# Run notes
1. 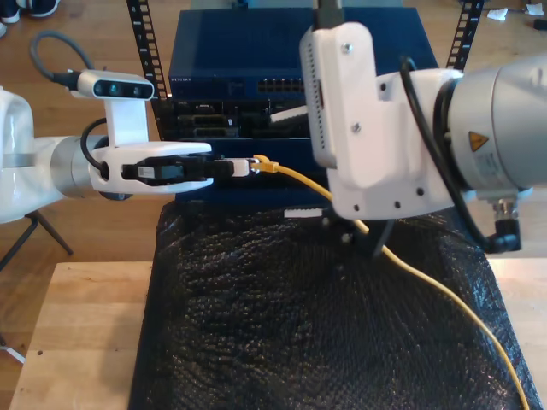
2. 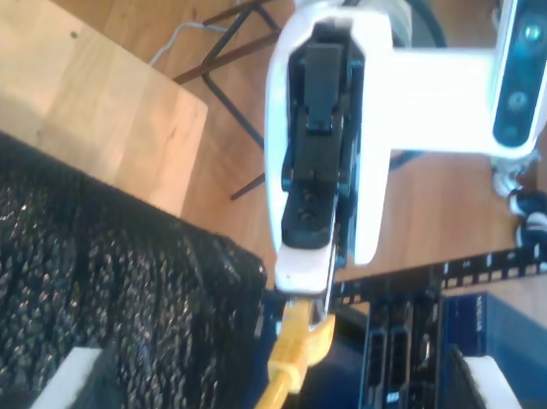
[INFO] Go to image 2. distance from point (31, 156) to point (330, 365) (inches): 16
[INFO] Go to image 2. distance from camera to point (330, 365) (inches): 28
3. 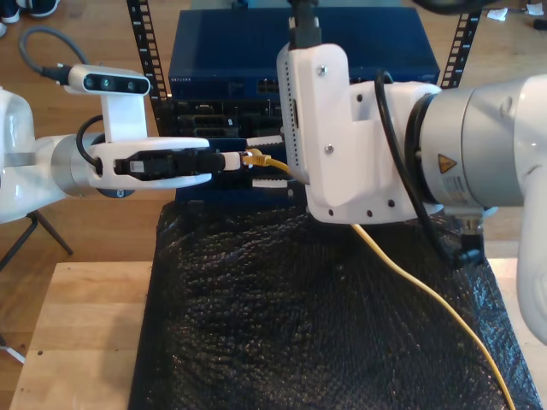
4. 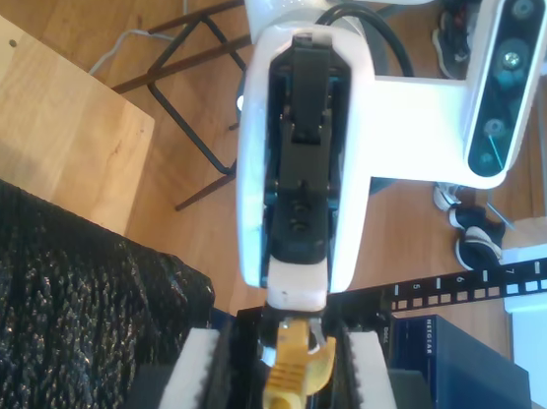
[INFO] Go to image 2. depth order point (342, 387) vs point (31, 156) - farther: point (342, 387)
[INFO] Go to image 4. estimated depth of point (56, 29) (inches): 67
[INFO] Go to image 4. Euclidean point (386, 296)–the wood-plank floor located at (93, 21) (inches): 60
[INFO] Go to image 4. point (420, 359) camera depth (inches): 20
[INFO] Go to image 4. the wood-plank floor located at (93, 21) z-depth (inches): 71
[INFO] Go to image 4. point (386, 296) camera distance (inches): 22
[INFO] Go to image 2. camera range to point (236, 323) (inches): 24
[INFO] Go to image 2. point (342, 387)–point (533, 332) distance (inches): 9
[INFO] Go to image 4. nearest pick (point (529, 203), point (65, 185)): point (65, 185)
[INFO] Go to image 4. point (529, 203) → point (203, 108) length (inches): 77
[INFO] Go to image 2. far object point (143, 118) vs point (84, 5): point (84, 5)
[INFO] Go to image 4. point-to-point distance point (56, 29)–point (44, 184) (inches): 48
